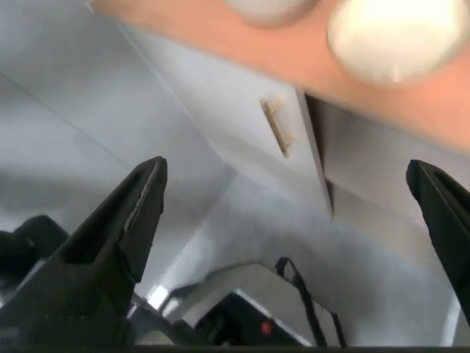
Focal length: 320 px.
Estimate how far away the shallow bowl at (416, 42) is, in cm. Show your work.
Real span ~ 13.6 cm
Edge pixels: (328, 42), (464, 42)
Span in pixels = 464 - 328 = 136 px
Depth = focal length * real span / span in pixels = 320 * 13.6 / 136 = 32.0 cm
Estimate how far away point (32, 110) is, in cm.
58.2
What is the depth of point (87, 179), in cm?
73.3
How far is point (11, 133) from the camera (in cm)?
57.3
